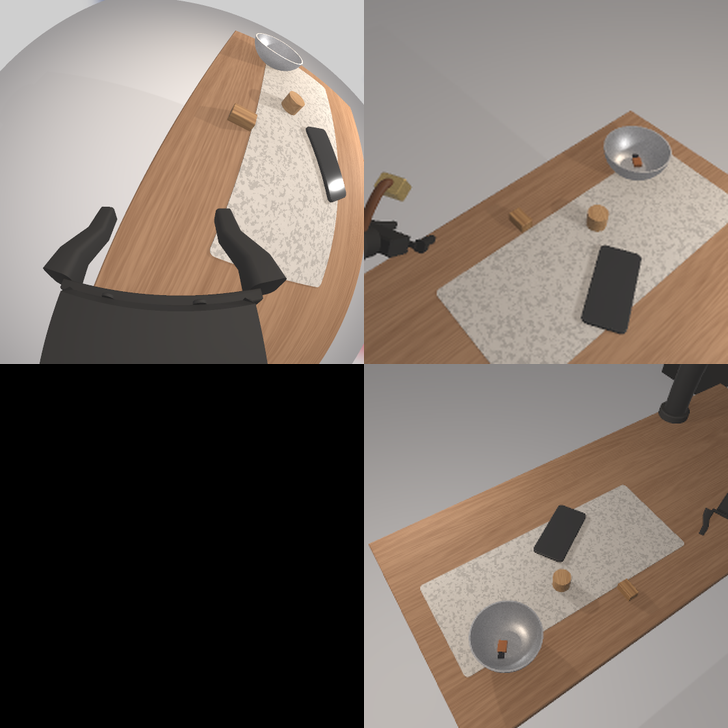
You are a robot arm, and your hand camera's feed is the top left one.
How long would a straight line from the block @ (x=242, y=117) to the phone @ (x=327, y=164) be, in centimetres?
Somewhere around 19.8 centimetres.
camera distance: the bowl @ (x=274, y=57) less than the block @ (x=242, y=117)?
Nope
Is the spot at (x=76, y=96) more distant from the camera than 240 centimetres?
Nope
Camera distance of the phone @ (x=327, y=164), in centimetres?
The depth is 23.4 centimetres.
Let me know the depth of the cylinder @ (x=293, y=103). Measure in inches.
It's roughly 9.5 inches from the lens.
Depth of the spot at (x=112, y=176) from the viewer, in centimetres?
It's 109.5 centimetres away.
